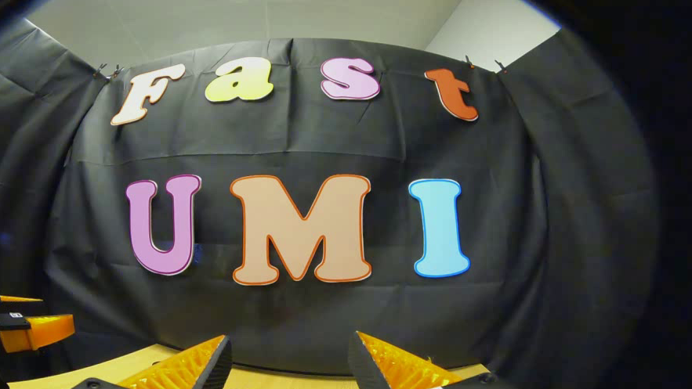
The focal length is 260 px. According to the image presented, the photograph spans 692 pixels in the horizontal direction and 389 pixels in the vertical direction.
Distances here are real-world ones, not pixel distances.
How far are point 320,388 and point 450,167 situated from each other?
0.81 metres

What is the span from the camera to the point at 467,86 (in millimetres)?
834

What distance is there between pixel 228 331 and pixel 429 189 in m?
0.74

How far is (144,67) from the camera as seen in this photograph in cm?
75.1

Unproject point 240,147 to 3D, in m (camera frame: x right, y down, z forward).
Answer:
(-0.306, -0.169, 0.693)

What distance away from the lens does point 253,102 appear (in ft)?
2.44

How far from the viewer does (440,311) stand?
57.0cm

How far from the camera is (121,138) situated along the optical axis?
66.5cm

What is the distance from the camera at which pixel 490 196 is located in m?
0.69

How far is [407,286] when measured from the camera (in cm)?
60.2

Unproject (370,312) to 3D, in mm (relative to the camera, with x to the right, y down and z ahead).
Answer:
(77, 337, 578)

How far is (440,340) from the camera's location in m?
0.55

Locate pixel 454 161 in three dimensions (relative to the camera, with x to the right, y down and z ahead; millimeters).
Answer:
(341, -125, 732)

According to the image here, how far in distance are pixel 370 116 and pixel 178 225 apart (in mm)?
691

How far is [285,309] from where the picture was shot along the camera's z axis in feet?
1.88

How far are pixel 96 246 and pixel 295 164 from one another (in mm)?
795

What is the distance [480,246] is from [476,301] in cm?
17.4

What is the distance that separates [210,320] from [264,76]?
0.93m
